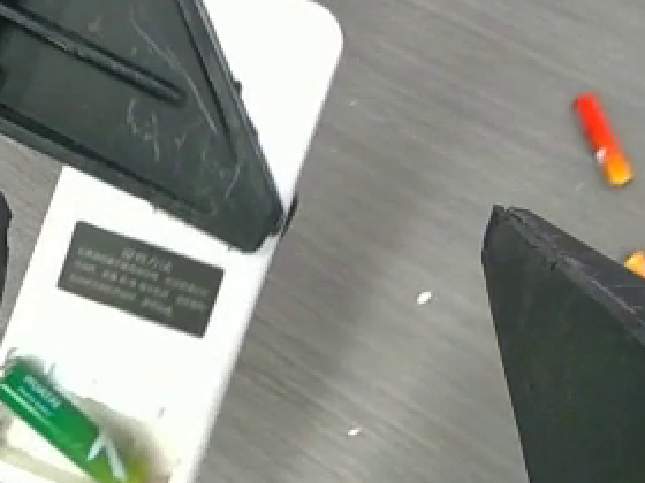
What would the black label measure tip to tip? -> around 0.036 metres
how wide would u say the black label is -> around 0.017 metres
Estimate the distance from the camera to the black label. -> around 0.208 metres
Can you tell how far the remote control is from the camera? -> around 0.207 metres
